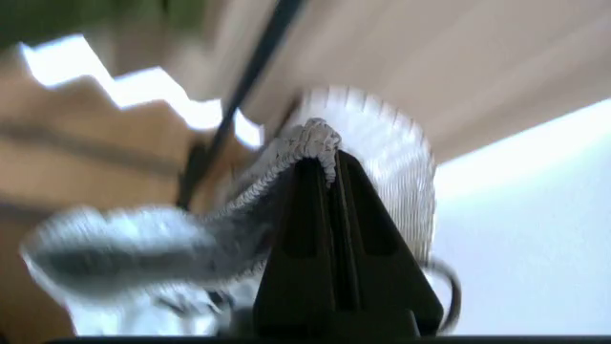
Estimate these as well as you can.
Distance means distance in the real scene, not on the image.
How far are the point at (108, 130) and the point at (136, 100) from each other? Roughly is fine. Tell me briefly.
~10 cm
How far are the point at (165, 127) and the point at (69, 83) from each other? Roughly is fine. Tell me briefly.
~21 cm
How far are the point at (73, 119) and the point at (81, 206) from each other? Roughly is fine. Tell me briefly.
~19 cm
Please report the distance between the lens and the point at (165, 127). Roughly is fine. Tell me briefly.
Approximately 74 cm.
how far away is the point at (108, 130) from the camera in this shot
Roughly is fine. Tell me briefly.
Roughly 68 cm.
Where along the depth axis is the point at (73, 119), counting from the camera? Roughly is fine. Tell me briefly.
Around 65 cm.
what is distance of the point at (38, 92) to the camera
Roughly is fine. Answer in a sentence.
Its depth is about 63 cm.
